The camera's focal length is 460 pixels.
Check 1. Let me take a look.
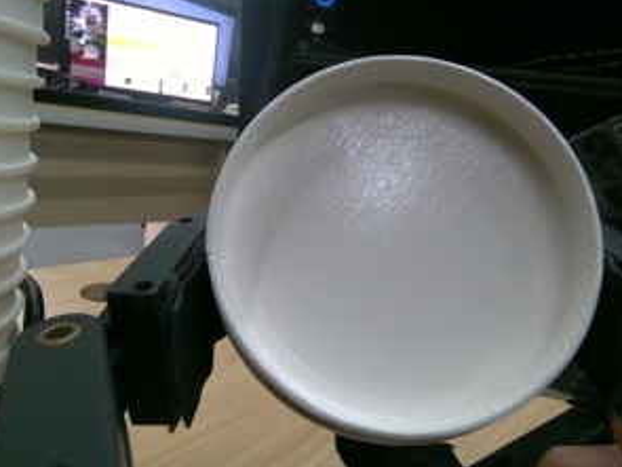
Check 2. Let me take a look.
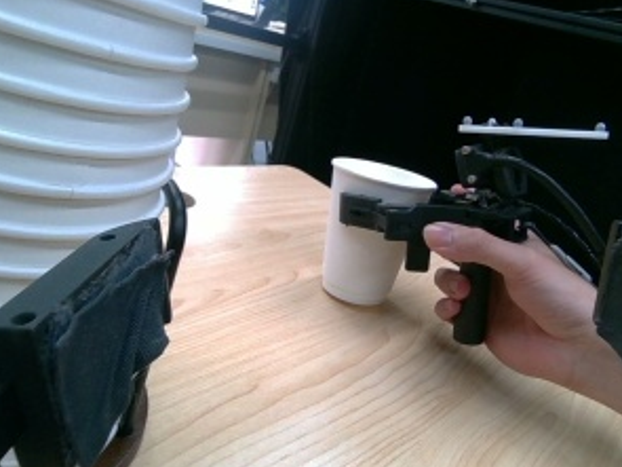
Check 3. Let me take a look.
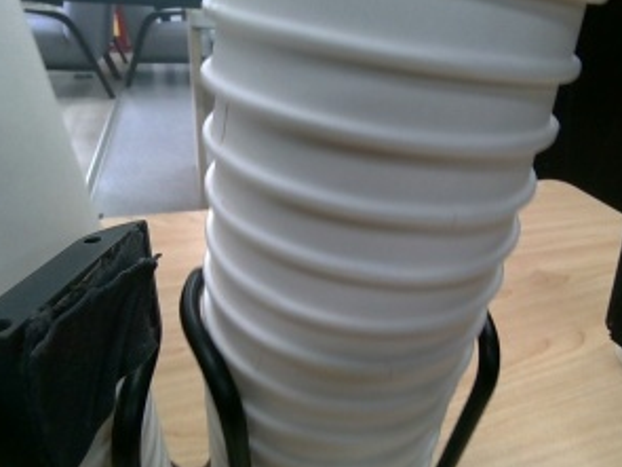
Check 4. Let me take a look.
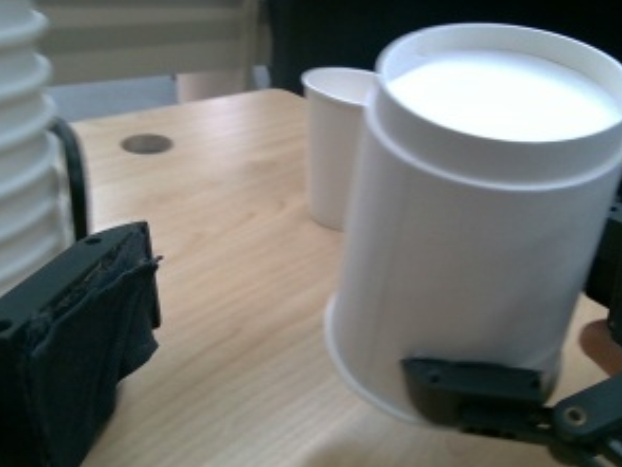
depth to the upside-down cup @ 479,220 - 0.1 metres
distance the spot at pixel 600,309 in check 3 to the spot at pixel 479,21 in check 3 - 0.4 metres
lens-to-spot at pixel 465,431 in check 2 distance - 0.3 metres
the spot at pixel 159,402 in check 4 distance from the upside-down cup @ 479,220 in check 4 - 0.2 metres
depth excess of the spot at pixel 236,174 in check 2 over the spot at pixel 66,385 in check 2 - 0.6 metres
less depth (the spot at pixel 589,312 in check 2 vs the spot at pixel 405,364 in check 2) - the spot at pixel 589,312 in check 2
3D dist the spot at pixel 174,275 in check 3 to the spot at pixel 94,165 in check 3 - 2.0 metres
